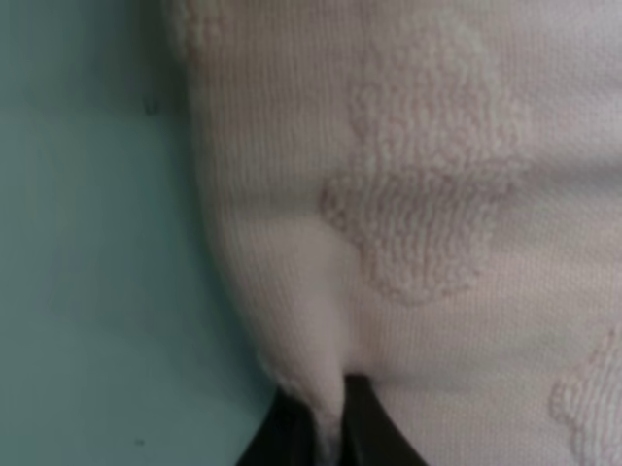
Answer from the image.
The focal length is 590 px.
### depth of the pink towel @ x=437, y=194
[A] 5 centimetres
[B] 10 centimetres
B

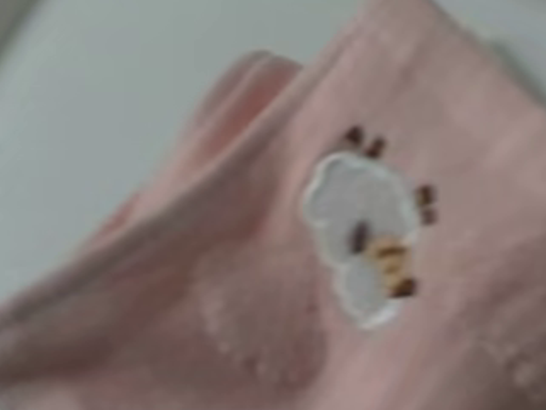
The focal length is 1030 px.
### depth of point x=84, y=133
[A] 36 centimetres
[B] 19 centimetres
A

